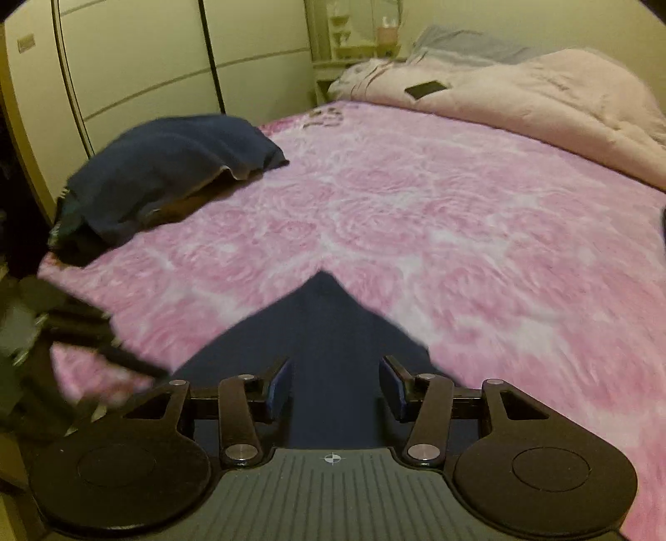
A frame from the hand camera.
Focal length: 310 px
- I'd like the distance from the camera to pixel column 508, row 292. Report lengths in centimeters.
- It's about 25.5 centimeters away.
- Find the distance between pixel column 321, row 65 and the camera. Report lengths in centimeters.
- 161.5 centimeters from the camera.
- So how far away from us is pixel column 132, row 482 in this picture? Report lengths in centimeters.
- Pixel column 132, row 482 sits about 3.8 centimeters away.
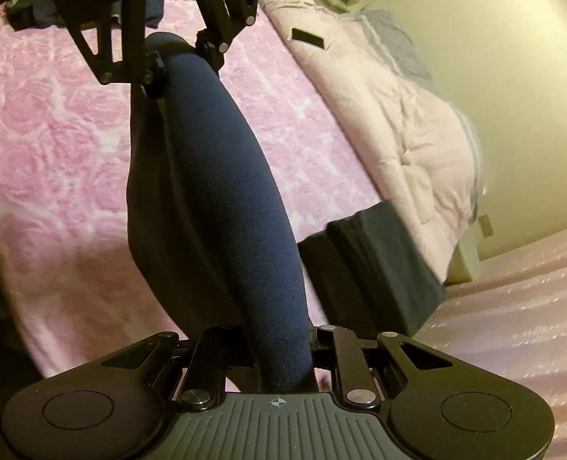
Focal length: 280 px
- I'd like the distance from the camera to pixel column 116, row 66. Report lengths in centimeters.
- It's about 13.2 centimeters away.
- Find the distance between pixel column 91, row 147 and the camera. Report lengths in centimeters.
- 41.4 centimeters from the camera.
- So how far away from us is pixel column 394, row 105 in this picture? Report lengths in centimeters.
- Pixel column 394, row 105 sits about 103.8 centimeters away.
